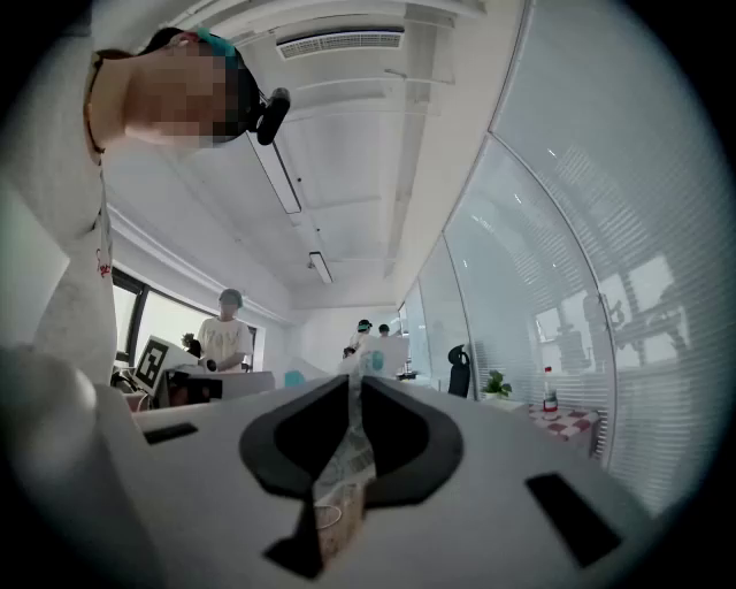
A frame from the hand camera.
Is point (496, 375) farther from the camera than point (357, 132)? Yes or no? No.
How big is the depth gap between point (400, 316) and point (247, 281)? Give it in cm. 145
Need depth of point (313, 214) from the camera. Give it in cm. 277
Please tell me the depth of point (358, 139) as seen from the camera. Give it in cm. 170
What depth does the camera see point (357, 281) at? Give it in cm. 502
